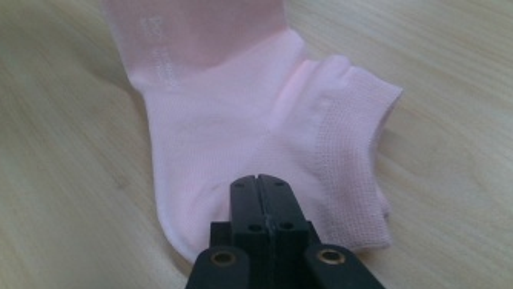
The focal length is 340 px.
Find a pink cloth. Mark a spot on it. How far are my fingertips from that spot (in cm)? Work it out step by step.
Where the fingertips would meet: pixel (253, 203), depth ≈ 11.2 cm
Pink cloth: pixel (260, 111), depth ≈ 12.3 cm
Ahead = object depth - fingertip depth = 12.3 - 11.2 = 1.1 cm
Right of the fingertips ≈ 0.3 cm
Down from the fingertips ≈ -3.3 cm
Straight-line distance = sqrt(ahead^2 + right^2 + down^2) = sqrt(1.1^2 + 0.3^2 + (-3.3)^2) = 3.5 cm
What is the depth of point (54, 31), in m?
0.19
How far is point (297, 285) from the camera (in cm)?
7.3
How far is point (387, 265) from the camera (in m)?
0.11
